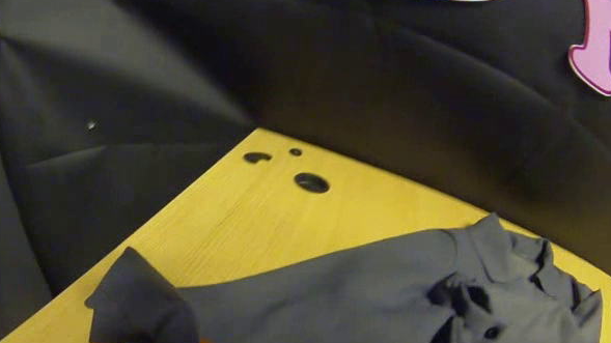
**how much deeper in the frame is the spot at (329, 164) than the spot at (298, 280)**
The gap is 247 millimetres.

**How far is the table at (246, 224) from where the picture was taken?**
I'd say 370 millimetres.

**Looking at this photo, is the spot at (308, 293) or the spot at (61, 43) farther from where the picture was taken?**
The spot at (61, 43) sits farther back.

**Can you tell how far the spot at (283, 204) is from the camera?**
I'd say 422 millimetres.

